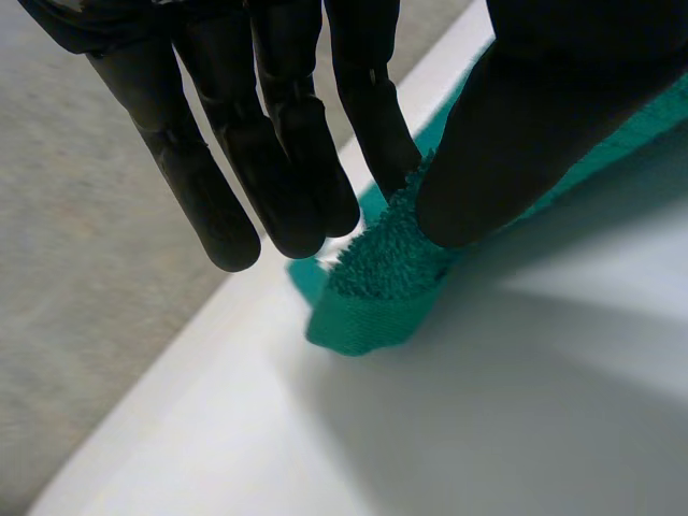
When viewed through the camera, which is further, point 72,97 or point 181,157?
point 72,97

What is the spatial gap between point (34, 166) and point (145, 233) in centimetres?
11.4

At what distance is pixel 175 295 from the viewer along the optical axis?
0.461 m

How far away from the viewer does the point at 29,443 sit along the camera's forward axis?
1.357 ft

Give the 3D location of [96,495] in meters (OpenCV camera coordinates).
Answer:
(-0.178, 0.167, 0.299)

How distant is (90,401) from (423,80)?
49.3 cm

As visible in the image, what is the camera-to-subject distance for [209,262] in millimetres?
474

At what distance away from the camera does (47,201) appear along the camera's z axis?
404mm

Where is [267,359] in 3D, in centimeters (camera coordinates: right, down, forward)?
(-4.5, 5.7, 24.6)

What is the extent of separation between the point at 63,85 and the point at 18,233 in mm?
148

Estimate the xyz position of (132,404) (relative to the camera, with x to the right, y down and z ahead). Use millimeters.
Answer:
(-202, 136, 399)

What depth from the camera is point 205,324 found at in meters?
0.404

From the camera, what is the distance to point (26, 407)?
1.345ft

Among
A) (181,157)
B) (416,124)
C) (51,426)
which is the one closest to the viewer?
(181,157)

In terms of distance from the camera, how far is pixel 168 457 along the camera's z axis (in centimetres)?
25.0

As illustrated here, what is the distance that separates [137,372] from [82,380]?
0.167 ft

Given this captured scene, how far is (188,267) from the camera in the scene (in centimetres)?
46.5

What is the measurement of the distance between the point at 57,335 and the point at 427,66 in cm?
50.2

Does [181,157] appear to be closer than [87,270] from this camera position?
Yes

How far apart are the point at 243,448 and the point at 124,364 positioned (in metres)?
0.310

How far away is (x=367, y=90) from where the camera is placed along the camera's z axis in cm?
14.9

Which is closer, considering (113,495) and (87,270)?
(113,495)

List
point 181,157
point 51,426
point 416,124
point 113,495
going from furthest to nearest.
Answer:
point 51,426 > point 416,124 > point 113,495 > point 181,157
